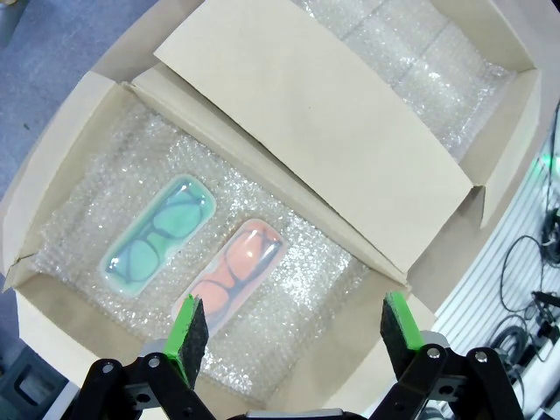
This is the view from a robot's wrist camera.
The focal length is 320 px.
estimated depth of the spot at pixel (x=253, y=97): 31.3 centimeters
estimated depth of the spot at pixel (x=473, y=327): 63.1 centimeters
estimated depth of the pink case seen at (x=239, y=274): 38.7 centimeters
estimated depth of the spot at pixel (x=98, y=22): 112.3 centimeters
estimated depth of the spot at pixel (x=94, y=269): 35.5 centimeters
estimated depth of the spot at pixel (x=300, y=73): 29.4 centimeters
